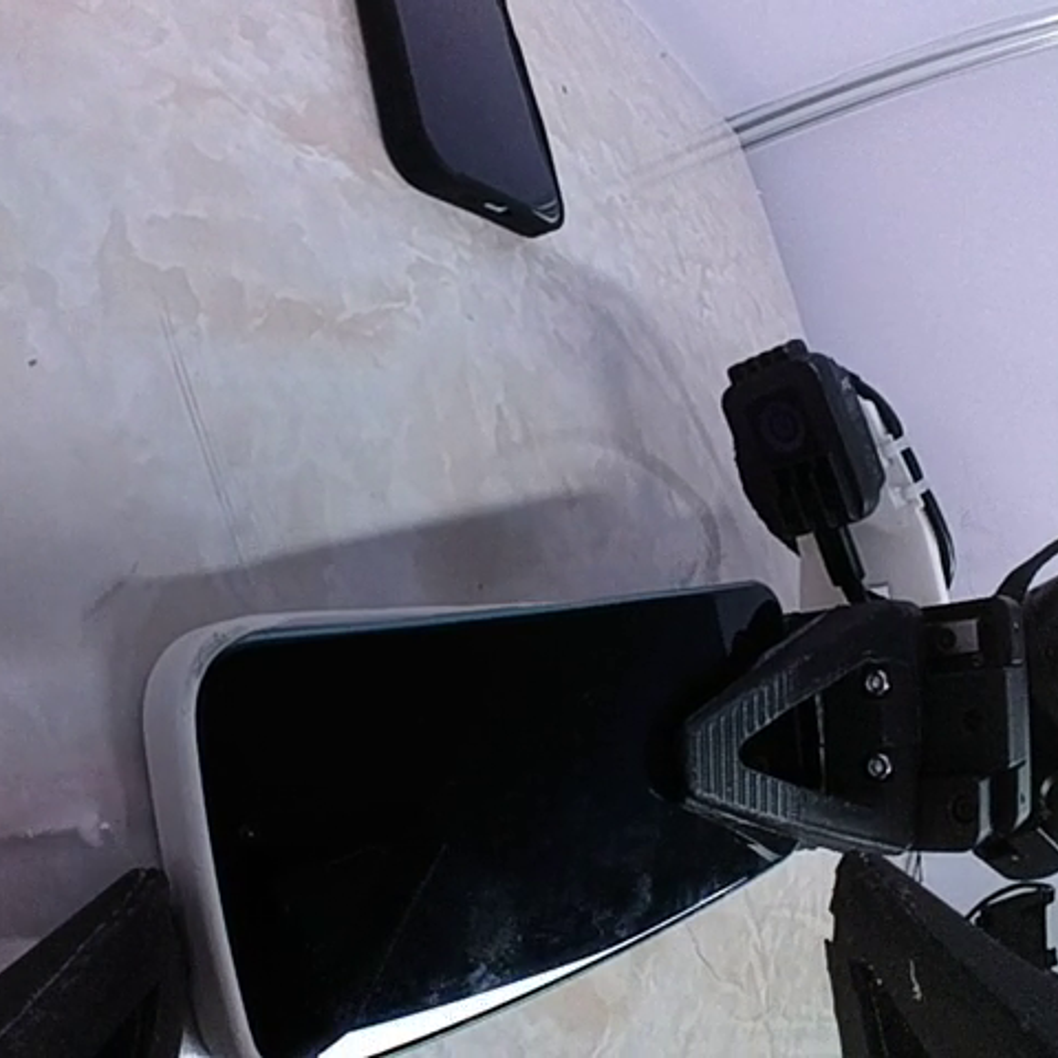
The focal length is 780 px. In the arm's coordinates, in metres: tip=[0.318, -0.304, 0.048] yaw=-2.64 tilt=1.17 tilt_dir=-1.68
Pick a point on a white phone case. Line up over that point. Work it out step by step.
White phone case: at (179, 728)
Going straight down, the gripper lands at: (381, 906)
Error right in the image ~ -0.031 m
Error up in the image ~ 0.024 m
Image right, in the arm's axes = (cos(yaw), sin(yaw)) = (cos(-2.64), sin(-2.64)) = (-0.877, -0.481)
Image up, in the arm's axes = (-sin(yaw), cos(yaw)) = (0.481, -0.877)
Move = error right * image right + error up * image up = -0.031 * (-0.877, -0.481) + 0.024 * (0.481, -0.877) = (0.039, -0.006) m
Target = tip + move = (0.318, -0.304) + (0.039, -0.006) = (0.357, -0.310) m
Distance to move = sqrt(0.039**2 + (-0.006)**2) = 0.039 m
Lined up to begin with (within 0.02 m)? 0.039 >= 0.02, so no
